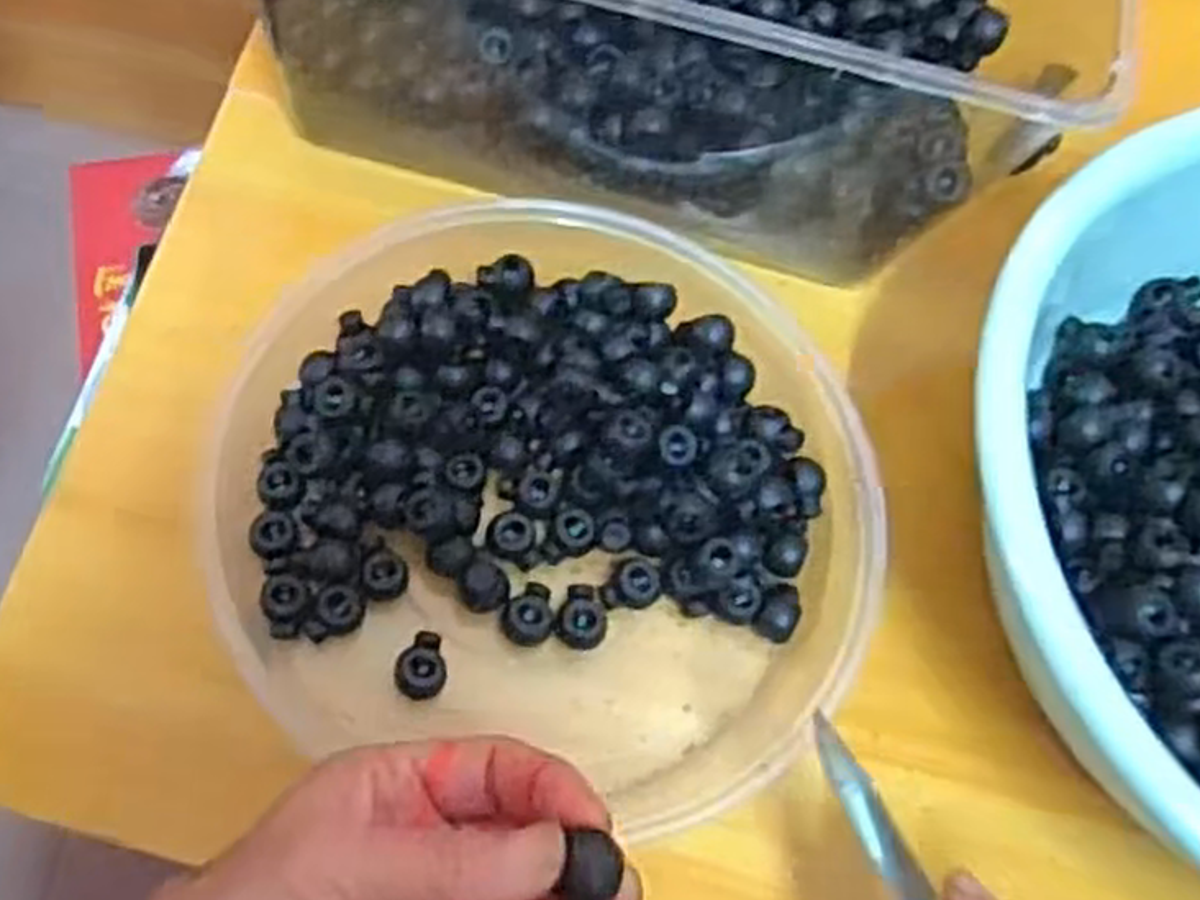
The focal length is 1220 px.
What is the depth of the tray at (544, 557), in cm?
43.3
